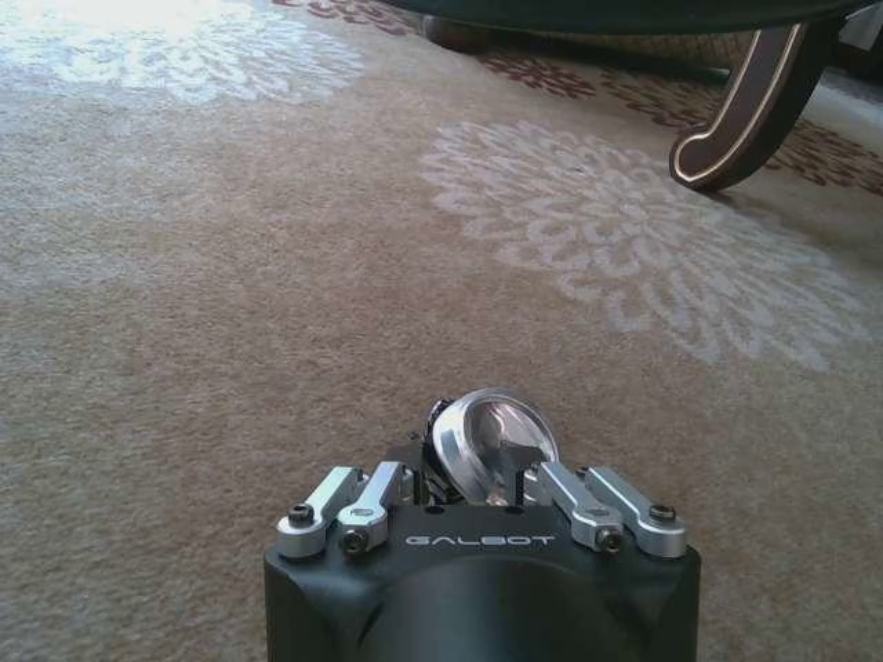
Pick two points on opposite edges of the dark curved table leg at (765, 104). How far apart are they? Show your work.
Real span ≈ 8.0 cm
Endpoints: (730, 79), (792, 123)
Apparent span = √((792 - 730)² + (123 - 79)²) = 76 px
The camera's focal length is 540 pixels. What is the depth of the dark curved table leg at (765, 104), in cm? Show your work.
Depth = focal length × real span / apparent span = 540 × 8.0 / 76 = 56.8 cm
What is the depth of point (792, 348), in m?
0.41
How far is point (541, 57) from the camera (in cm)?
101.6
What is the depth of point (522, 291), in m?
0.38
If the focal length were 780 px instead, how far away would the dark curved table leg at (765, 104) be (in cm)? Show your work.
Depth = focal length × real span / apparent span = 780 × 8.0 / 76 = 82.1 cm
